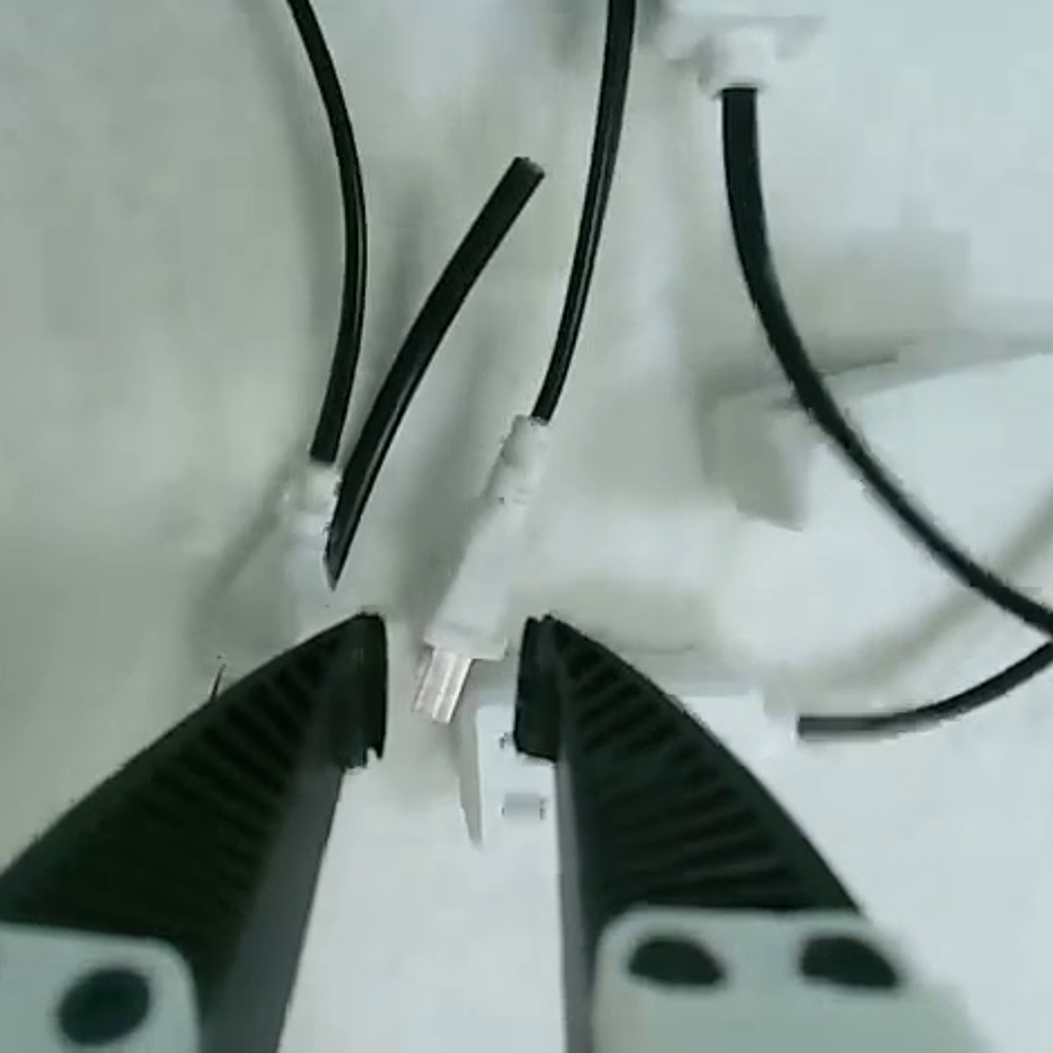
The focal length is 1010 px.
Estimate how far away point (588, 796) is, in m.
0.10
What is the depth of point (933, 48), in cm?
16.6
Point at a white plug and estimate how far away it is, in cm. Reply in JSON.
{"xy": [469, 628], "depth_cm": 16.7}
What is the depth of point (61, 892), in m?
0.08
